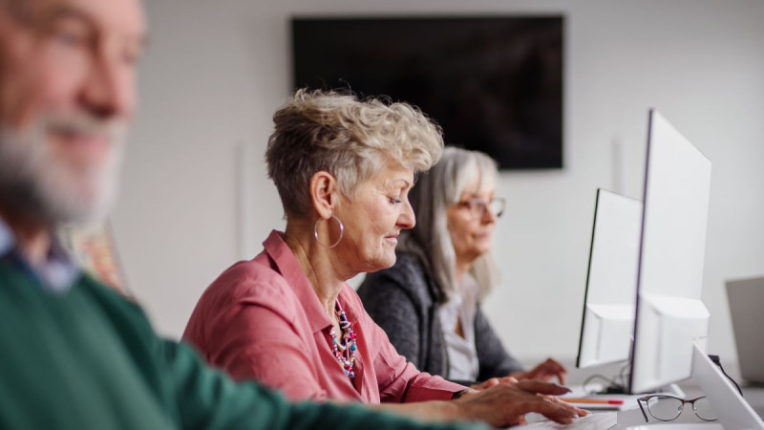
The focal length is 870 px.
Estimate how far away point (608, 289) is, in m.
1.846
